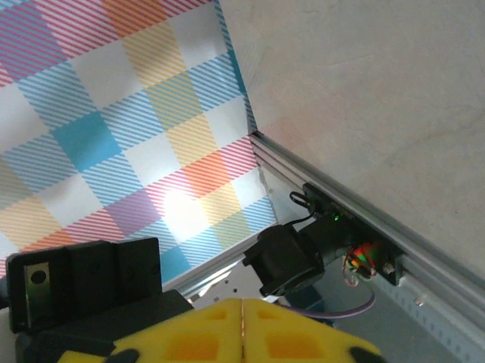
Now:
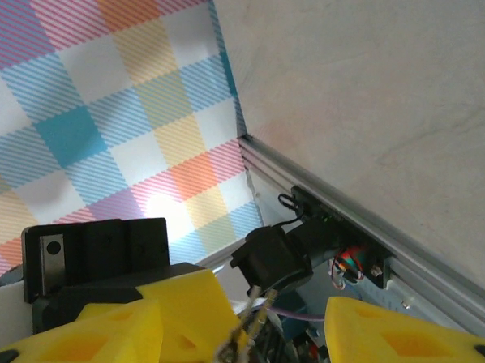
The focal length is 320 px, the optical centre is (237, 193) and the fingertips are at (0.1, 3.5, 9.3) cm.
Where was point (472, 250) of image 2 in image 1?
[483, 251]
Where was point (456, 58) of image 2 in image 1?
[460, 61]
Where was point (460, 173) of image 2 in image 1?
[468, 175]
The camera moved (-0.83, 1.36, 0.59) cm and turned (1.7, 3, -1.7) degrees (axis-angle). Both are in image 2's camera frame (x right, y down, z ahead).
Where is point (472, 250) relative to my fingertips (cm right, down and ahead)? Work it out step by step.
Match in image 1: (483, 251)
Lens distortion: small
Without the rotation = (483, 251) rotated by (-1.7, -3, 1.7) degrees = (457, 265)
Parallax in x = 457 − 472 = -15 px
Pixels from centre = 457 − 237 = 220 px
Depth = (focal length × move right − pixels from centre × move ahead) ÷ parallax = (320 × (-0.83) − 220 × 0.59) ÷ (-15) = (-265.6 − 129.8) ÷ (-15) = -395.4 ÷ (-15) = 26.4 cm
Right of the camera ≈ 19.7 cm
Down from the camera ≈ 4.8 cm
From the fingertips = (right, down, depth) − fingertips = (19.7, 4.8, 26.4) − (0.1, 3.5, 9.3) = (19.6, 1.3, 17.1) cm
Between the fingers? no
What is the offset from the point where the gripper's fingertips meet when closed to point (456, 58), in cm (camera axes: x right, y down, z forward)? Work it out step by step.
Match in image 1: (460, 61)
Lens distortion: small
Without the rotation = (460, 61) rotated by (-1.7, -3, 1.7) degrees = (437, 82)
Parallax in y = 82 − 58 = 24 px
Pixels from centre = 82 − 193 = -111 px
Depth = (focal length × move down − pixels from centre × move ahead) ÷ parallax = (320 × 1.36 − (-111) × 0.59) ÷ 24 = (435.2 − (-65.49)) ÷ 24 = 500.69 ÷ 24 = 20.9 cm
Right of the camera ≈ 14.5 cm
Down from the camera ≈ -8.9 cm
From the fingertips = (right, down, depth) − fingertips = (14.5, -8.9, 20.9) − (0.1, 3.5, 9.3) = (14.4, -12.4, 11.6) cm
Between the fingers? no
